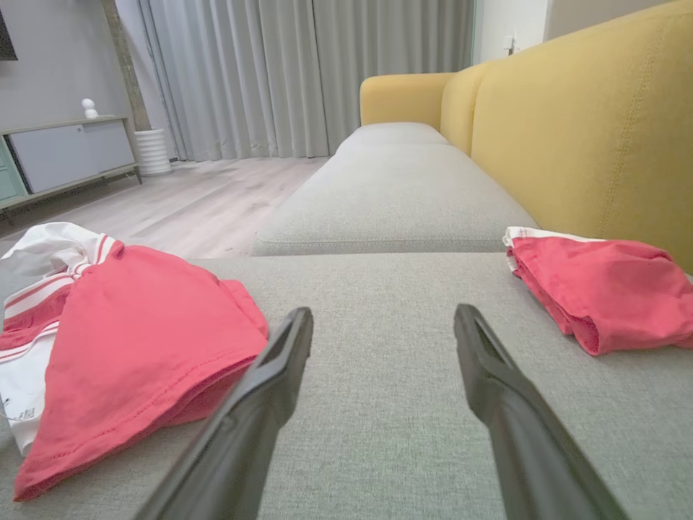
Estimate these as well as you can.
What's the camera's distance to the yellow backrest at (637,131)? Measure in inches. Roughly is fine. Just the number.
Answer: 18
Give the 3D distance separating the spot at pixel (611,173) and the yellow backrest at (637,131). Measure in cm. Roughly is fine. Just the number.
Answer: 6
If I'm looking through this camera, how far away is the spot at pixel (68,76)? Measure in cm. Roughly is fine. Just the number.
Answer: 267
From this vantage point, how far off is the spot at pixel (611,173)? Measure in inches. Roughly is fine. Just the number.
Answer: 20
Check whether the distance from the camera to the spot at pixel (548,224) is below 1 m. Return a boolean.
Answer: True
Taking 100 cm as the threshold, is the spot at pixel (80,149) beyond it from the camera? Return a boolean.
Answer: True
